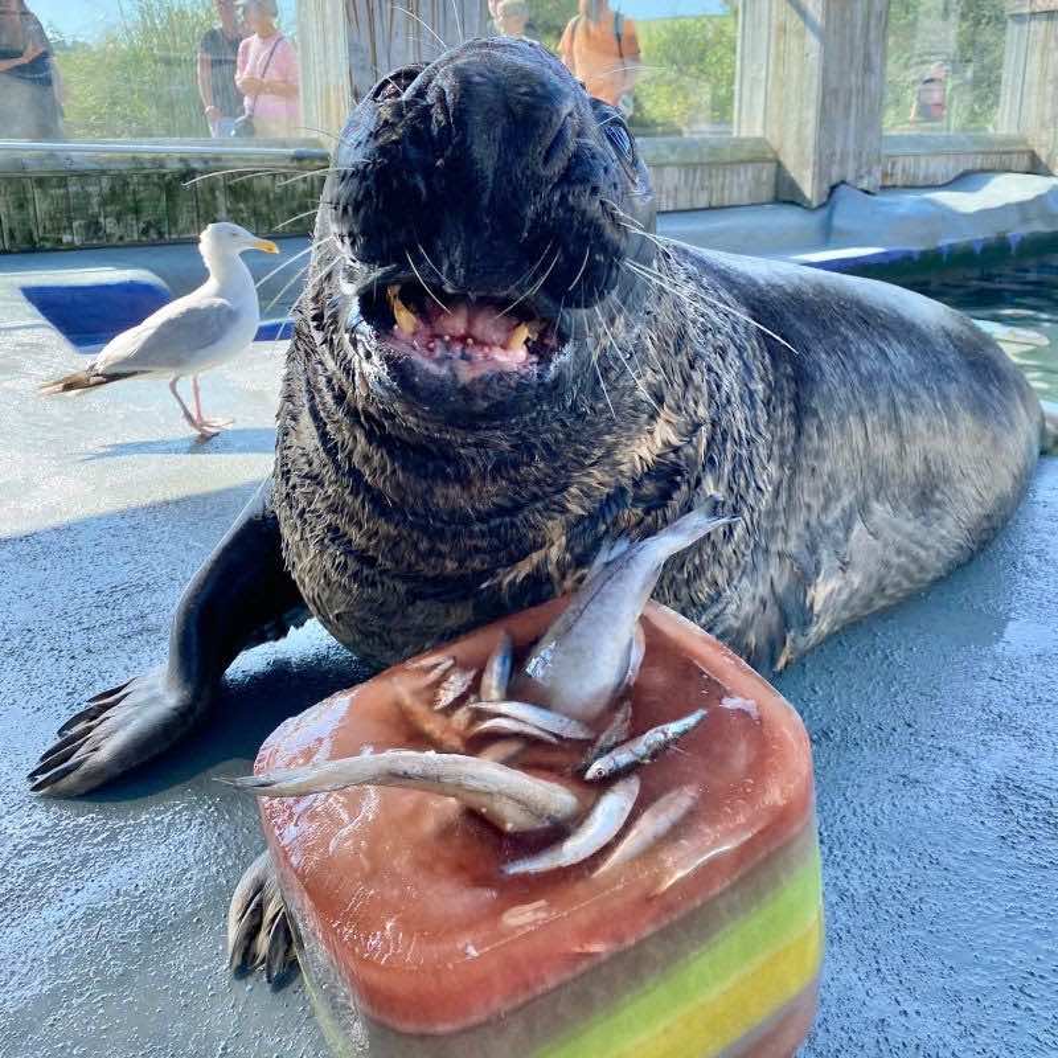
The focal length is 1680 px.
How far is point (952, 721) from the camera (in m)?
2.463
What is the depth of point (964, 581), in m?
3.087
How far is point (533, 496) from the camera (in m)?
2.218
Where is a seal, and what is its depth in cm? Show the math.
Location: (570, 411)
Edge pixels: (277, 451), (999, 356)
Span in the image = √((999 - 277)² + (451 - 356)²) = 728 px
Physical span ≈ 100.0 cm
Distance from the camera = focal length · physical span / span in the image = 1680 · 100.0 / 728 = 230.8 cm
